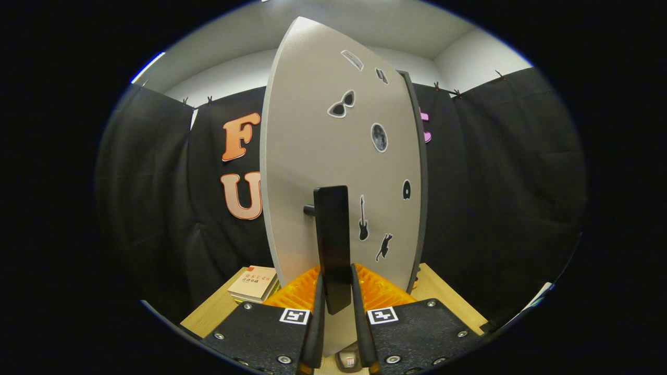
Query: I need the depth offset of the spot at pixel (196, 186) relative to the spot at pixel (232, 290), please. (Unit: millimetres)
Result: 323
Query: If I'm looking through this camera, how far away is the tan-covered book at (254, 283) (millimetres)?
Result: 523
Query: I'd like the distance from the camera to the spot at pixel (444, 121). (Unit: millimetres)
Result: 802
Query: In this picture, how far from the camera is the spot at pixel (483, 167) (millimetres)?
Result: 699
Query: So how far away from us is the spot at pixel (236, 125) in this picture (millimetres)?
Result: 761
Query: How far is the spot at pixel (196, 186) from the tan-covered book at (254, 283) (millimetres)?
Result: 741
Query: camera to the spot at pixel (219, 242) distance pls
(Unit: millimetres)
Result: 802
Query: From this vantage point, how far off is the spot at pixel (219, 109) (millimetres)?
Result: 755
